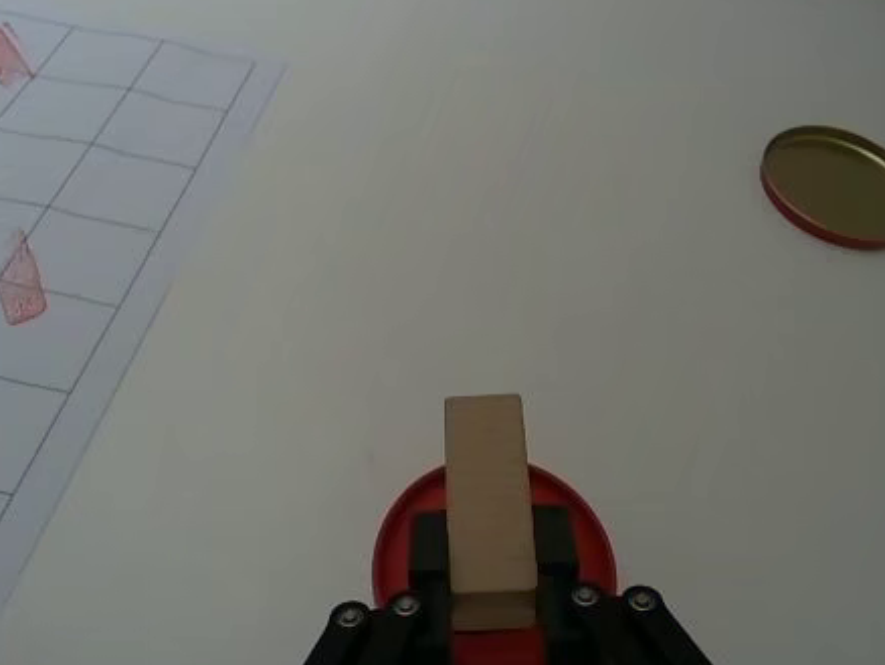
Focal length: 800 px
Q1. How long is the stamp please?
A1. 1.9 inches

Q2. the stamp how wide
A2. 0.7 inches

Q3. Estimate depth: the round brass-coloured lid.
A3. 12.3 inches

